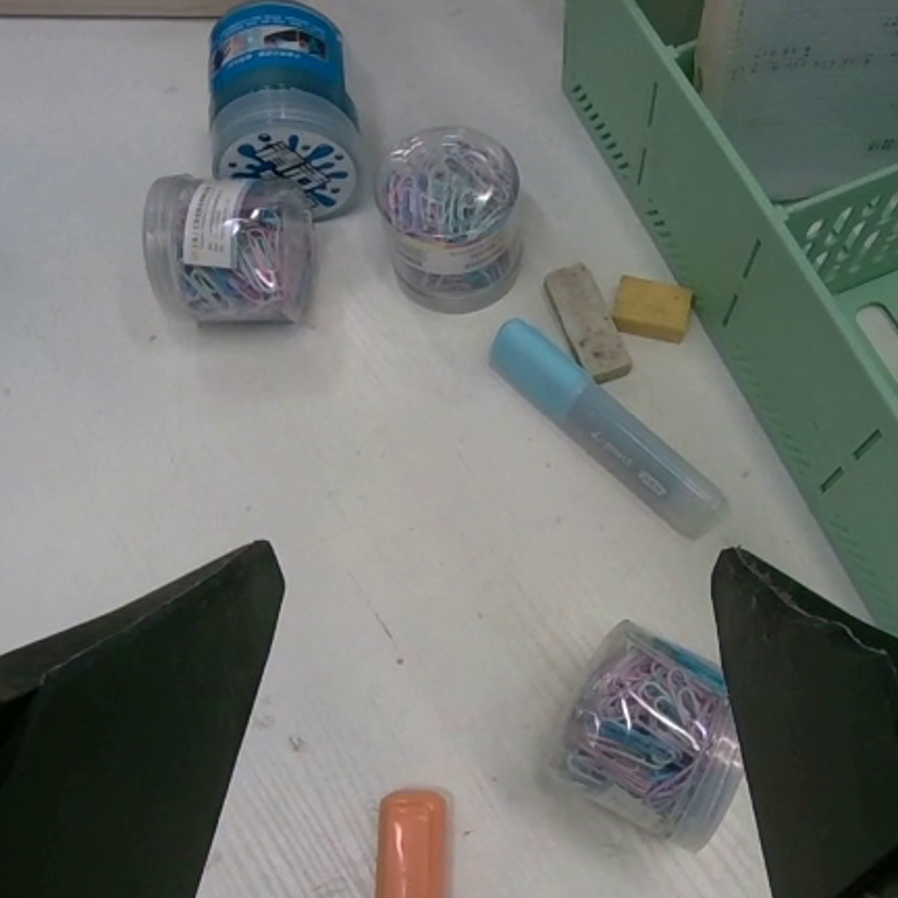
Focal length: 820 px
For this frame, decide whether the end effector is aligned with the blue jar at column 281, row 102 to within 43mm. Write 1 for yes and 0 for no.
0
The orange-capped marker at column 414, row 817 sideways from the fingers: how far (millimetres)?
Left 33mm.
What's the straight-line gap from fingertip to the blue marker at column 539, row 371 (millimetres)?
195mm.
Along the approach direction, how far must the gripper still advance to reach the blue jar at column 281, row 102 (millimetres)?
244mm.
